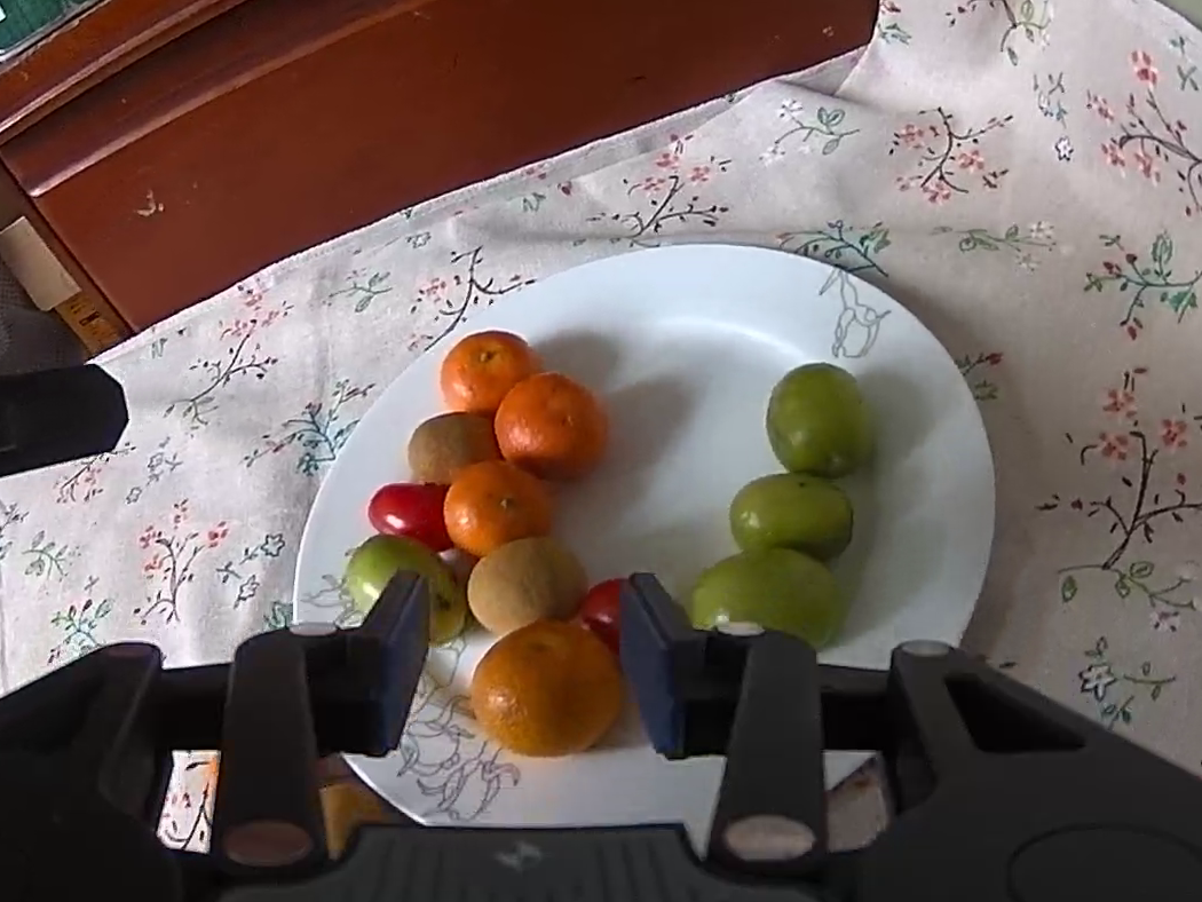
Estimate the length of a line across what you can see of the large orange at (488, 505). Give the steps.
Actual size: about 2.9 cm
Opposite edges: (446, 521), (545, 486)
Size in the image = sqrt((545 - 446)^2 + (521 - 486)^2) = 105 px
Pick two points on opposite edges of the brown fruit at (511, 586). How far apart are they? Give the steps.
Actual size: about 3.1 cm
Opposite edges: (467, 598), (583, 568)
Size in the image = sqrt((583 - 467)^2 + (598 - 568)^2) = 120 px
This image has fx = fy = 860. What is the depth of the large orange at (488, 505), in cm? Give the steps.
Distance from the camera = focal length * actual size / size in the image = 860 * 2.9 / 105 = 23.8 cm
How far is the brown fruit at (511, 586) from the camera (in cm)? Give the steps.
Distance from the camera = focal length * actual size / size in the image = 860 * 3.1 / 120 = 22.2 cm
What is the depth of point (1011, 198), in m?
0.265
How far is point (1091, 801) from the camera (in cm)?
5.3
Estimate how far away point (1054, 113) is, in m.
0.254
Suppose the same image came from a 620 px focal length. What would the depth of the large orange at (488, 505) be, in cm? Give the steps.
Distance from the camera = focal length * actual size / size in the image = 620 * 2.9 / 105 = 17.1 cm
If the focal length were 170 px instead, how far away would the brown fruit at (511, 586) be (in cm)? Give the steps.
Distance from the camera = focal length * actual size / size in the image = 170 * 3.1 / 120 = 4.4 cm
